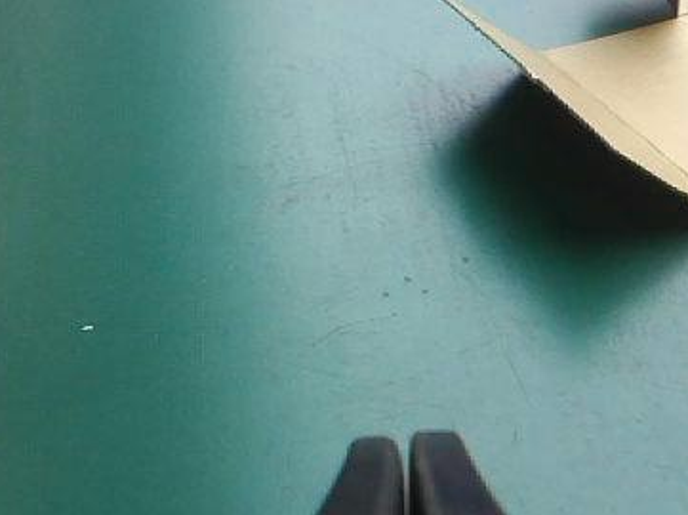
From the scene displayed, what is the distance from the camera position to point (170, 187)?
462mm

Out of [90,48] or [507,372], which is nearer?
[507,372]

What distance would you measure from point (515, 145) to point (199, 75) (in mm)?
188

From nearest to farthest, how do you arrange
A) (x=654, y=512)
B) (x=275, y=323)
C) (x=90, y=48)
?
(x=654, y=512) → (x=275, y=323) → (x=90, y=48)

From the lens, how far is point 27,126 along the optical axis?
1.659 feet

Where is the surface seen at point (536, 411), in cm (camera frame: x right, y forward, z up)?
(7.2, 35.0, -5.8)

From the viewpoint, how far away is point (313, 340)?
0.381 meters

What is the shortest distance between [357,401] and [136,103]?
0.246 m

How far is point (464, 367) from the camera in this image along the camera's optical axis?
36.7 cm

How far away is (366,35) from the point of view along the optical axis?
584mm

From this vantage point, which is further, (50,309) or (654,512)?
(50,309)

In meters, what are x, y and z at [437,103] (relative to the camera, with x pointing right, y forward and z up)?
(0.052, 0.522, 0.086)

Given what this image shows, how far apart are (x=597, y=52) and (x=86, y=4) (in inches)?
12.73

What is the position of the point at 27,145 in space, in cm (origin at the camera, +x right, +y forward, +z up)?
(-16.0, 49.1, 5.7)

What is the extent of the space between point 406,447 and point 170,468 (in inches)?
3.26

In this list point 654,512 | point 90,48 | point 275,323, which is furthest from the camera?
point 90,48

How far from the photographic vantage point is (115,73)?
1.797ft

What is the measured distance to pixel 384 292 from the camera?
402 millimetres

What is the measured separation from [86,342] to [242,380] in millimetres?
67

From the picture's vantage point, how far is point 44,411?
13.99 inches

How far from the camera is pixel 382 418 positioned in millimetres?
349

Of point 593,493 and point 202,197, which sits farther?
point 202,197

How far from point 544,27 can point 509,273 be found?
0.242 m
